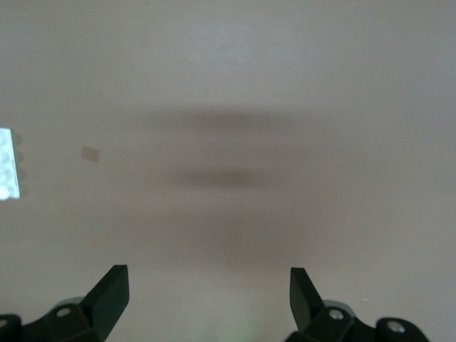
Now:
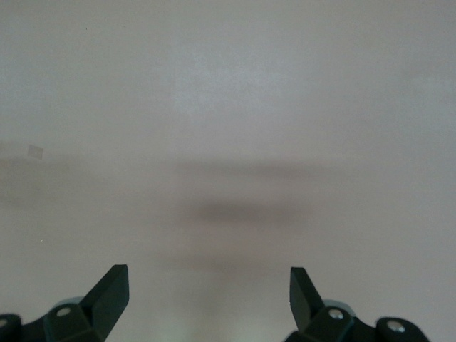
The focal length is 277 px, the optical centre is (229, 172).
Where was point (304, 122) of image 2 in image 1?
[404, 112]
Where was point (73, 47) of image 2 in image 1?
[132, 26]
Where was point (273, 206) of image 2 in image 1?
[360, 205]
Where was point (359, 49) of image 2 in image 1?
out of view
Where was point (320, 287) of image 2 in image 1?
[400, 284]
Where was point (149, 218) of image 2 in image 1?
[223, 222]
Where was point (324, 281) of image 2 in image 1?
[405, 277]
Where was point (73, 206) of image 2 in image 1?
[136, 213]
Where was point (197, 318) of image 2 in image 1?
[270, 318]
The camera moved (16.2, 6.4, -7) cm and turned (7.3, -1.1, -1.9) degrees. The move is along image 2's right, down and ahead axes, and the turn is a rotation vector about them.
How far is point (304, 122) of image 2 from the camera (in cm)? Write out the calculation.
In image 1: (404, 112)
Lens distortion: small
Corrected for the turn = (404, 112) rotated by (-7.3, 1.1, 1.9) degrees = (410, 153)
Parallax in x = 410 - 304 = 106 px
Pixels from centre = 410 - 229 = 181 px
Depth = (focal length × move right - pixels from centre × move ahead) / parallax = (277 × 16.2 - 181 × (-7)) / 106 = (4487.4 - (-1267)) / 106 = 5754.4 / 106 = 54.3 cm
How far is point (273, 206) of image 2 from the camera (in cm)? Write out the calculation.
In image 1: (360, 205)
Lens distortion: small
Corrected for the turn = (360, 205) rotated by (-7.3, 1.1, 1.9) degrees = (368, 247)
Parallax in x = 368 - 273 = 95 px
Pixels from centre = 368 - 229 = 139 px
Depth = (focal length × move right - pixels from centre × move ahead) / parallax = (277 × 16.2 - 139 × (-7)) / 95 = (4487.4 - (-973)) / 95 = 5460.4 / 95 = 57.5 cm
